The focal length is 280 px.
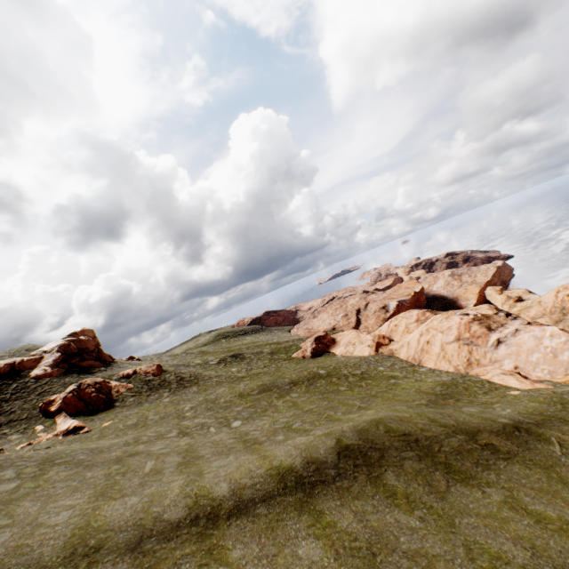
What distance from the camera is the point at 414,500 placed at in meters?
10.3

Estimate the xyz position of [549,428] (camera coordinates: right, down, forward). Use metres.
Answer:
(14.14, 7.70, 15.16)

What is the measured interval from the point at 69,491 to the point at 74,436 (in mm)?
17240

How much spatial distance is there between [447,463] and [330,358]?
33749 mm

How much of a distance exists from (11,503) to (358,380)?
2781 cm

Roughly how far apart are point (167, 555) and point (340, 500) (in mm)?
5686

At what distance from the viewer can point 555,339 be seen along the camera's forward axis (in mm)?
25438

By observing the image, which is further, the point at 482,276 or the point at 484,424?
the point at 482,276

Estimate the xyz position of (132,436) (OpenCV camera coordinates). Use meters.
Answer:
(-11.19, 11.25, 21.00)

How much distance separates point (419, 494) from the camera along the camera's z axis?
10.6m

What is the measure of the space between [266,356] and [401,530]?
1748 inches

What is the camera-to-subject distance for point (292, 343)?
62.2m

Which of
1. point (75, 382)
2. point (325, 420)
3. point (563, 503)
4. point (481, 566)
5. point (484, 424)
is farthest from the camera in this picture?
point (75, 382)

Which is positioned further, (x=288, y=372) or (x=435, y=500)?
(x=288, y=372)

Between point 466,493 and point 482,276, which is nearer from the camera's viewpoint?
point 466,493

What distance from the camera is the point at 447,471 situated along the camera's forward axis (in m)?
11.8

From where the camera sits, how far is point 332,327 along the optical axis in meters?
73.1

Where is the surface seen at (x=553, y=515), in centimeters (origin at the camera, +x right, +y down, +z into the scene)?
(884, 758, 935)

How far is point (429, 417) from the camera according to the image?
54.0 ft

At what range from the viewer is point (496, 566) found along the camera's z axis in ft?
24.4

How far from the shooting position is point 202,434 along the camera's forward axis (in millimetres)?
20812

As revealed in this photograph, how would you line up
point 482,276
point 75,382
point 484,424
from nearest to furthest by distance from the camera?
point 484,424, point 75,382, point 482,276

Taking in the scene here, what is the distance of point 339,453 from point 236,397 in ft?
64.0
